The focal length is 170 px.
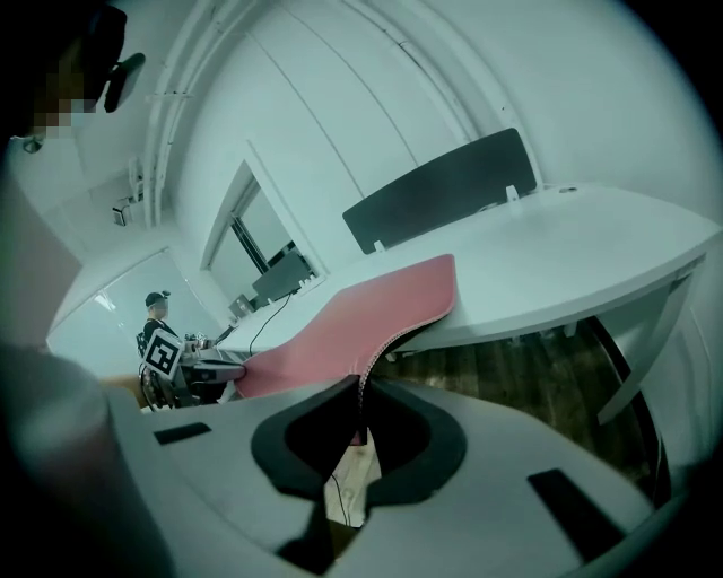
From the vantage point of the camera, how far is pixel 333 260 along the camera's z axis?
1.113 metres

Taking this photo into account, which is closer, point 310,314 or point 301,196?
point 310,314

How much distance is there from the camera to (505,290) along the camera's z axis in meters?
0.209

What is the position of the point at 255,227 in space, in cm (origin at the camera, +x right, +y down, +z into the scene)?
(-103.9, -59.9, 144.0)

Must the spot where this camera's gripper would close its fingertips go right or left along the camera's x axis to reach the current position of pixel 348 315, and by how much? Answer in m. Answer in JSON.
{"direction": "left", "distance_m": 0.029}

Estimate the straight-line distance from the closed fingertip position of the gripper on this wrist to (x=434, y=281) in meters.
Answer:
0.272

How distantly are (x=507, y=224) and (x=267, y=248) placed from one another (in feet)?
5.870

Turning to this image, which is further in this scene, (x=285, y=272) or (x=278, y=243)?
(x=278, y=243)

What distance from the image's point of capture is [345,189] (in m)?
0.841

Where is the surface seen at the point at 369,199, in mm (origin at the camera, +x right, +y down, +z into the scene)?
(30, -405, 714)

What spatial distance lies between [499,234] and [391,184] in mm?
481

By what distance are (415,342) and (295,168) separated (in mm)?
1118

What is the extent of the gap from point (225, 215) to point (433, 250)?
191.8 cm

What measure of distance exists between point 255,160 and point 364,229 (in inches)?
36.60

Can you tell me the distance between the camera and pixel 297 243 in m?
1.108

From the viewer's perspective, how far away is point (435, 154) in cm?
61.6

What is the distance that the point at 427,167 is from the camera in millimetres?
564

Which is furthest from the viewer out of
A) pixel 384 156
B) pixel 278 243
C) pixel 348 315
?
pixel 278 243

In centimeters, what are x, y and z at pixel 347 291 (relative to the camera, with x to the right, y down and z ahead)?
(-5.5, 0.9, 57.9)

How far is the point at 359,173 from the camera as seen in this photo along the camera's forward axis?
773 mm

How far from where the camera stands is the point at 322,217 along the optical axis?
0.974 meters

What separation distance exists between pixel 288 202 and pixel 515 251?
1.177 meters

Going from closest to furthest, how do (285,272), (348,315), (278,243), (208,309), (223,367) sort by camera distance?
1. (223,367)
2. (348,315)
3. (285,272)
4. (278,243)
5. (208,309)

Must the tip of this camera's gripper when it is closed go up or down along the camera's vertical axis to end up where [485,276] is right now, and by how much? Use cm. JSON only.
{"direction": "up", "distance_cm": 7.6}

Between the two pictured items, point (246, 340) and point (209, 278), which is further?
point (209, 278)

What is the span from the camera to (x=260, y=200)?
1255 mm

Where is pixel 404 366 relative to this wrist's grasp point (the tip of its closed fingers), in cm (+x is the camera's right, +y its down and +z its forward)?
(30.7, 50.3, 104.4)
